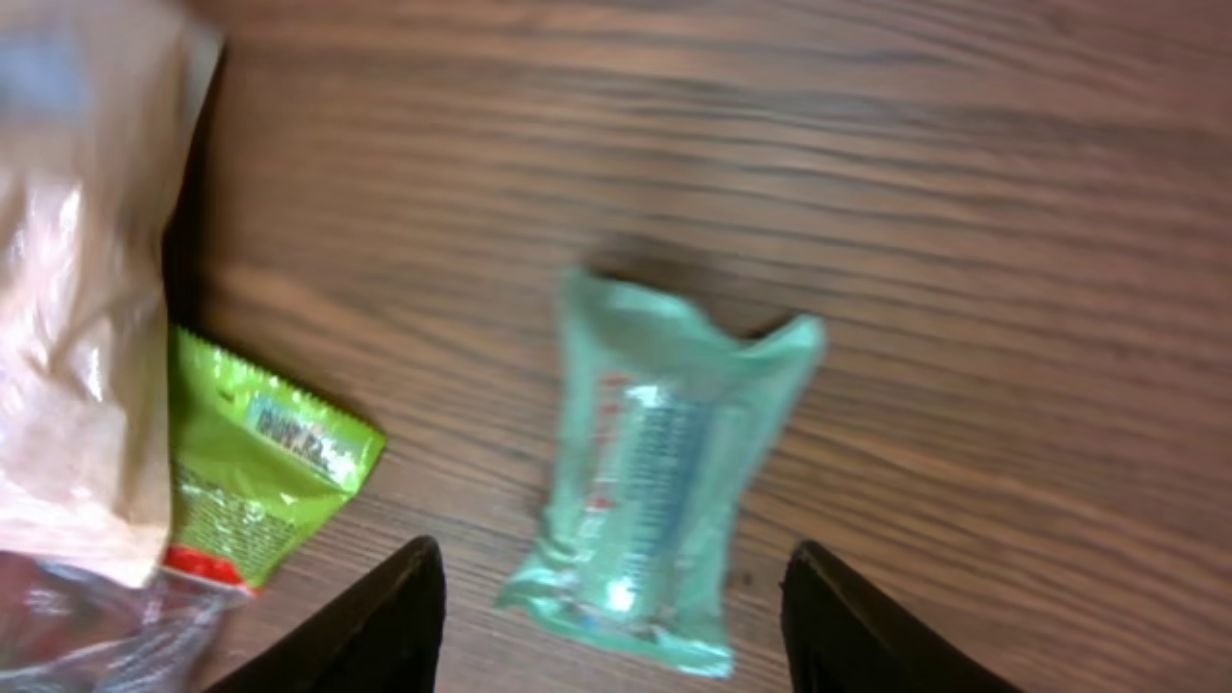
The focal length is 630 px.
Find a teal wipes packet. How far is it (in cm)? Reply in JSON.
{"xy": [682, 393], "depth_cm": 17.3}
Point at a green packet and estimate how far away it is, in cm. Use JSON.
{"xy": [272, 453], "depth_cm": 21.9}
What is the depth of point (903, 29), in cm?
18.3
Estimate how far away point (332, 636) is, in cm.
6.4
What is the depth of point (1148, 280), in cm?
19.3
